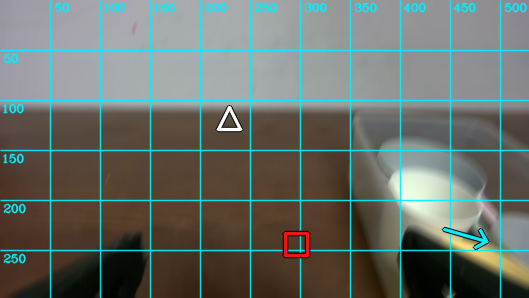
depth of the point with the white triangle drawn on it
57.2 cm

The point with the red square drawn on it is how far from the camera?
30.2 cm

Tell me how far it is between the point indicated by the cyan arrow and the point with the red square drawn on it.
17.2 cm

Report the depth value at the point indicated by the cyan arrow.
21.8 cm

